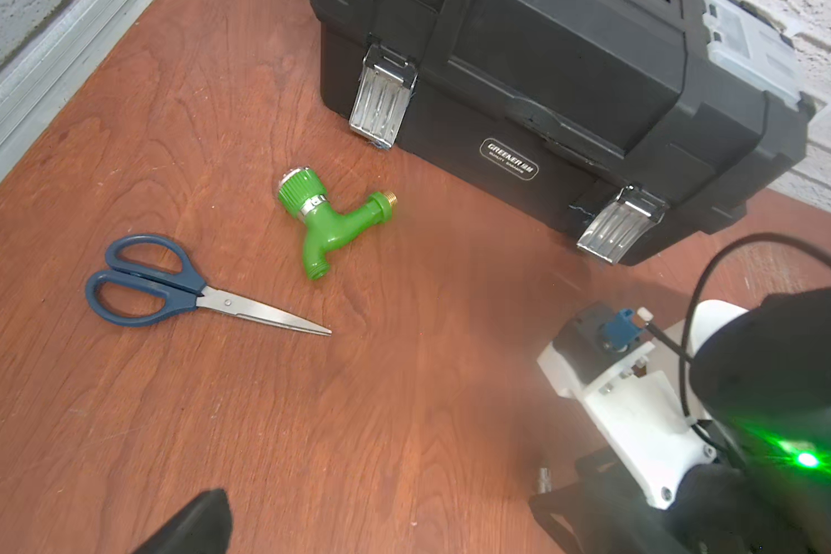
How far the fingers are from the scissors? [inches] 9.8
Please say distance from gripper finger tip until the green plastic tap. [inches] 9.7
